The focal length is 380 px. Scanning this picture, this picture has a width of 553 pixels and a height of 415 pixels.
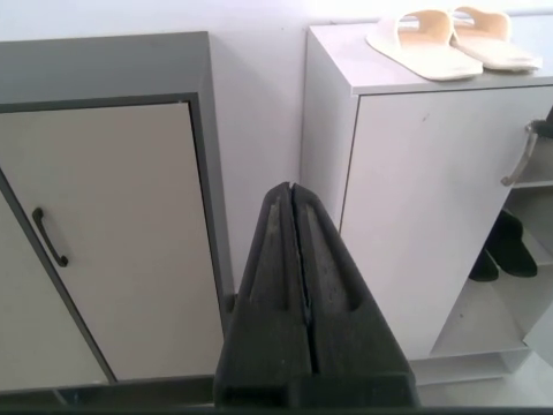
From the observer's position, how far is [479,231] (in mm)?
502

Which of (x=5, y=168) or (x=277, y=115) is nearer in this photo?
(x=5, y=168)

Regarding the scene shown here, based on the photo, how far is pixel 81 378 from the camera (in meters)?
0.622

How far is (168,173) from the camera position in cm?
39.5

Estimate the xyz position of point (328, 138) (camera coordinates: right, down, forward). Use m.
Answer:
(0.064, -0.084, 0.461)

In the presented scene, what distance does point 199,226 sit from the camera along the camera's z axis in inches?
17.52

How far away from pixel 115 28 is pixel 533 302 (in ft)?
2.700

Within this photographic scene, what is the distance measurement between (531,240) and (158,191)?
639mm

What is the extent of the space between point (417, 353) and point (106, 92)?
65.0 centimetres

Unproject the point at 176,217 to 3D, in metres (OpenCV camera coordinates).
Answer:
(-0.116, 0.011, 0.431)

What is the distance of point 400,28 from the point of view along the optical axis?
46.7 centimetres

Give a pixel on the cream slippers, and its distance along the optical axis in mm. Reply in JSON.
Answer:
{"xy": [455, 42], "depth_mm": 432}

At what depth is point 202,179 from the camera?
1.336 ft

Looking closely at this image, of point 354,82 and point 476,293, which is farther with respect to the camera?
point 476,293

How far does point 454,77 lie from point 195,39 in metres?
0.319

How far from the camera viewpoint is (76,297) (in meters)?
0.493

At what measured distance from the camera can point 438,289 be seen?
569 mm

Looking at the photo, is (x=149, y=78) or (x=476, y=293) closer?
(x=149, y=78)
